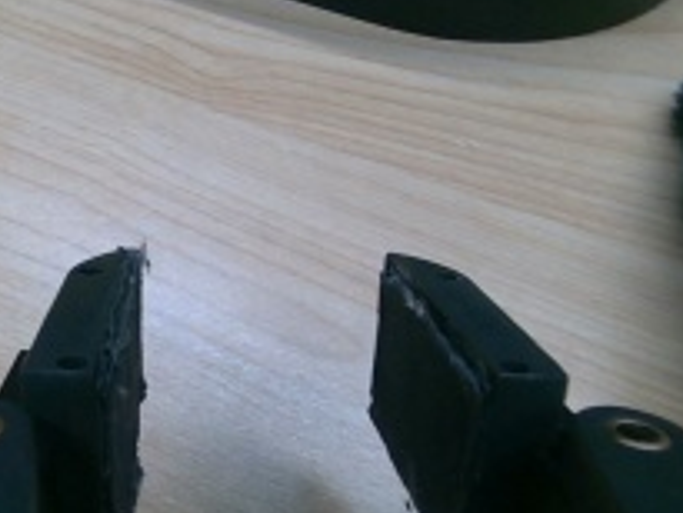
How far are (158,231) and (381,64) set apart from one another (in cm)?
7.5

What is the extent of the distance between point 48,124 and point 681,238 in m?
0.14

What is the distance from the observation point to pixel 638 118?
19.0 cm

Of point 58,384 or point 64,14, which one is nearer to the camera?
point 58,384

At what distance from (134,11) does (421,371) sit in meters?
0.14

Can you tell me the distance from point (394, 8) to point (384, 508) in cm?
12.7

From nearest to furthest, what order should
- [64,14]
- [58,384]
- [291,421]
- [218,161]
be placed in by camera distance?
[58,384], [291,421], [218,161], [64,14]

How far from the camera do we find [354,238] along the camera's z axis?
0.15m

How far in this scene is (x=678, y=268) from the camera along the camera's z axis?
0.537 feet

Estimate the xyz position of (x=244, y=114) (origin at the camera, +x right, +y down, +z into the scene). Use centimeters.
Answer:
(-2.3, -3.4, 17.2)

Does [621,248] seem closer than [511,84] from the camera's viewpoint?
Yes

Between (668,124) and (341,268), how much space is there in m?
0.09

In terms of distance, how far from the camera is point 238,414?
5.05 inches

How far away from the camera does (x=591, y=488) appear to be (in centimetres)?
6.8

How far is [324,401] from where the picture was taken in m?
0.13

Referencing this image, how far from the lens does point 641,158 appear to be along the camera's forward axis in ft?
0.60

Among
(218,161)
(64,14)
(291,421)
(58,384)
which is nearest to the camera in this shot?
(58,384)

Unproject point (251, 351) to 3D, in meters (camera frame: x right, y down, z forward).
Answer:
(-0.017, 0.018, 0.136)

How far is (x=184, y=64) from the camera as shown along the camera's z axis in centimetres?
18.0

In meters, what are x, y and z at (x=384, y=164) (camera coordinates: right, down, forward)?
(0.009, -0.020, 0.169)

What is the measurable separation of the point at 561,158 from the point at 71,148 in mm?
112

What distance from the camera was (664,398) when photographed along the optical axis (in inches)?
5.71
